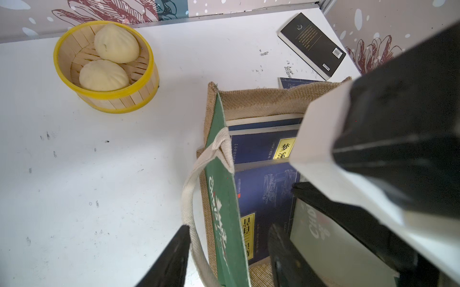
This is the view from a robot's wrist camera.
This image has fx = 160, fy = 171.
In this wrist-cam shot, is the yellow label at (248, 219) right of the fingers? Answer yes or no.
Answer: Yes
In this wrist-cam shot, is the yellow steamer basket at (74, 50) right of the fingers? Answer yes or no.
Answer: No
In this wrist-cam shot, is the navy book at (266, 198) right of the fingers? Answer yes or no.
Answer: Yes
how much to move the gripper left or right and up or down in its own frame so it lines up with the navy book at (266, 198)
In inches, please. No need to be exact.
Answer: 2 inches right / 4 inches down
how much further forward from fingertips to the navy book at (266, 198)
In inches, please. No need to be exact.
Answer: Approximately 5 inches
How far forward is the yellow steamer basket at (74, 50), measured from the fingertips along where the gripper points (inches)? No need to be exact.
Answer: Approximately 12 inches
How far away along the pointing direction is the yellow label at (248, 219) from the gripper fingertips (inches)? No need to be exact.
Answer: Approximately 5 inches
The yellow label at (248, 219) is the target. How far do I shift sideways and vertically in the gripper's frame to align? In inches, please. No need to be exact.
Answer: 1 inch to the right, then 6 inches down
